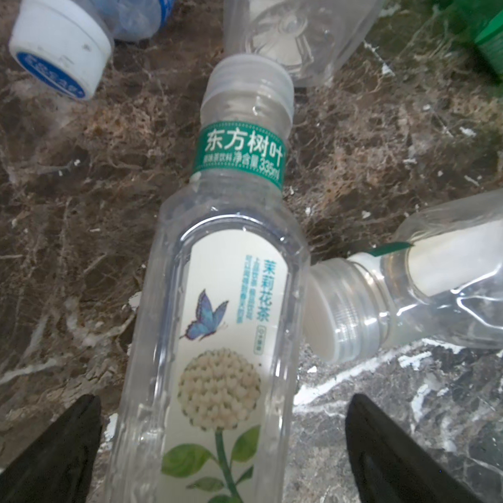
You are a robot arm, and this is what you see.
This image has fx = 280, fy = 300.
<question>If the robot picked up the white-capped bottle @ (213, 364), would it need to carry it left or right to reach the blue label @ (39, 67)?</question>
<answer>left</answer>
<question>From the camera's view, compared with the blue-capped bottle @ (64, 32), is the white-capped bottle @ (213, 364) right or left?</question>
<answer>right</answer>
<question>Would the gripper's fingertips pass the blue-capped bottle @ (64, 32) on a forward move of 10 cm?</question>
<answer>yes</answer>
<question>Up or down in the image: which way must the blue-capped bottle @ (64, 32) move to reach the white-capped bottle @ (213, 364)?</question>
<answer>down</answer>
